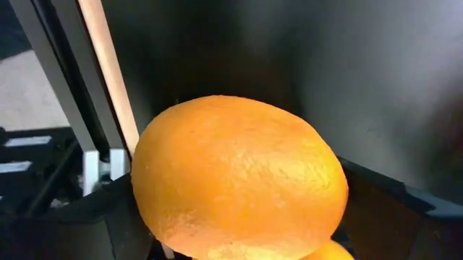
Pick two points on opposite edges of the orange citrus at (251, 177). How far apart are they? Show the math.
Physical span: about 7.0 cm
Endpoints: (132, 177), (345, 177)
Span in pixels = 345 - 132 = 213 px
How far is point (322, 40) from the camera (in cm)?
10.0
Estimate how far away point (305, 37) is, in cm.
9.8
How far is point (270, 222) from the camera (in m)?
0.069
